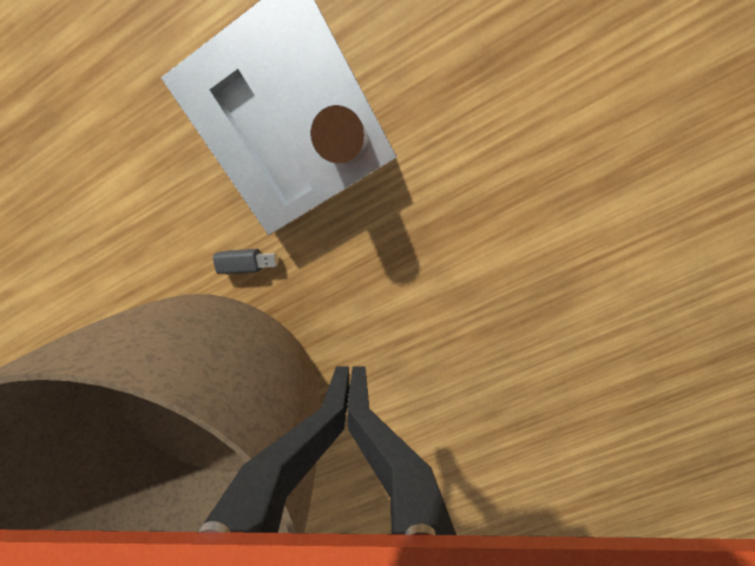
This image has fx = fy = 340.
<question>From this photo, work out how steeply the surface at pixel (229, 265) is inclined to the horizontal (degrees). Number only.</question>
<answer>2</answer>
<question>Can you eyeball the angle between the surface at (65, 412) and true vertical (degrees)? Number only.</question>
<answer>6</answer>
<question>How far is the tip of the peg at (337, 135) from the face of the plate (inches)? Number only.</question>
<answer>1.6</answer>
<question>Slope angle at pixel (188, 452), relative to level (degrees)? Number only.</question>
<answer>0</answer>
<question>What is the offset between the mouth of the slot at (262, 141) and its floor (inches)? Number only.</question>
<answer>0.4</answer>
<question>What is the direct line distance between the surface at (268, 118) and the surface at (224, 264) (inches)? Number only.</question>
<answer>3.6</answer>
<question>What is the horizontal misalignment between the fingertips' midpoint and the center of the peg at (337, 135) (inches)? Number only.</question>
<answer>3.3</answer>
